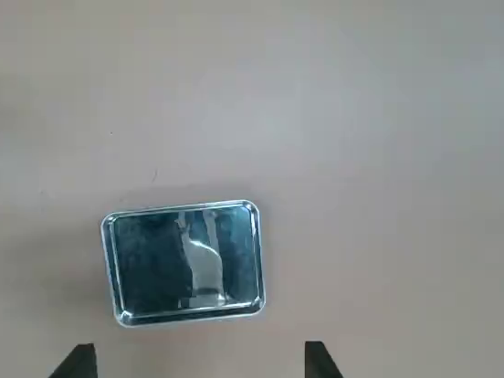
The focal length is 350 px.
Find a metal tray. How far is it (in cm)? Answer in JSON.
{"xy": [183, 262], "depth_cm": 61.5}
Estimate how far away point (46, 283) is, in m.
0.618
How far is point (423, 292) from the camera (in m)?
0.639
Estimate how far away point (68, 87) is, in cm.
56.8
